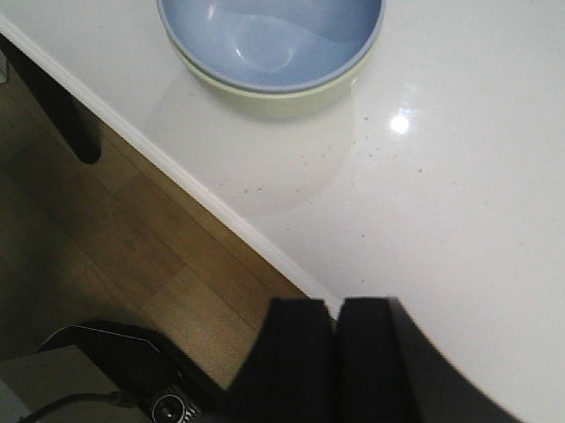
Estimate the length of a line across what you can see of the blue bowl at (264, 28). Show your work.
Physical span ≈ 12.2 cm
Edges: (165, 28), (379, 28)
Span in pixels = 379 − 165 = 214 px
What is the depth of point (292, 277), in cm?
30.4
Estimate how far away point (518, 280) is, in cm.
30.8
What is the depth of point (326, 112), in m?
0.35
